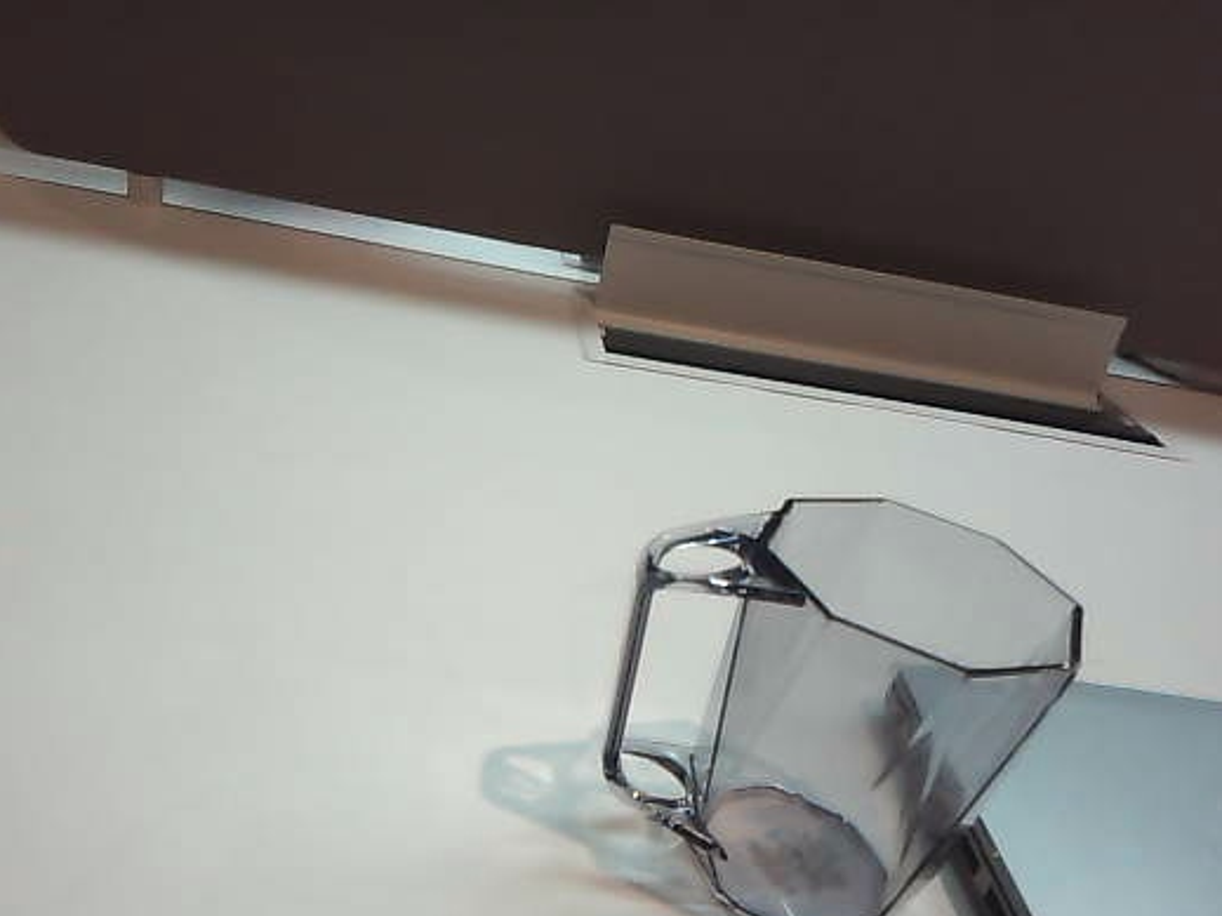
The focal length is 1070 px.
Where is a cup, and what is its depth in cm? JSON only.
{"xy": [860, 705], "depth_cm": 25.9}
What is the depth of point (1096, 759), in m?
0.355
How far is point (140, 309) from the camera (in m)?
0.594
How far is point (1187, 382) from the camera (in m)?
0.838
